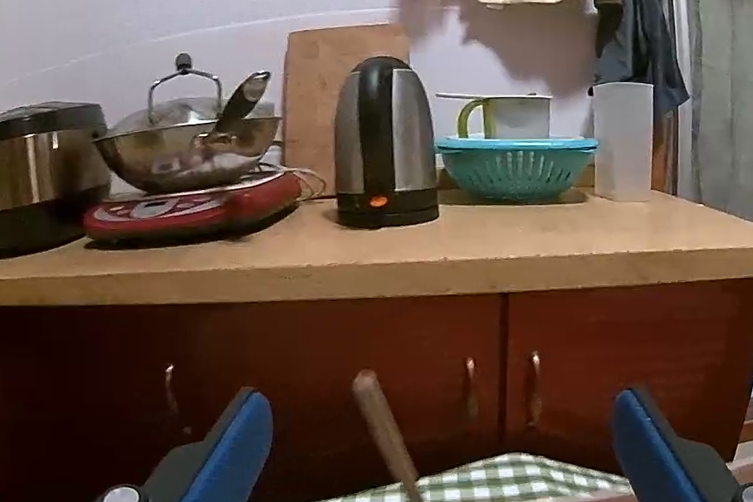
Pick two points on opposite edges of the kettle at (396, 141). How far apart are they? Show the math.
Actual size ≈ 14.0 cm
Edges: (334, 145), (434, 139)
Size in the image = √((434 − 334)² + (145 − 139)²) = 100 px
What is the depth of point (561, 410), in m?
0.59
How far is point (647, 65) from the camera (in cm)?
93.4
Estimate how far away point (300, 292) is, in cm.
51.8
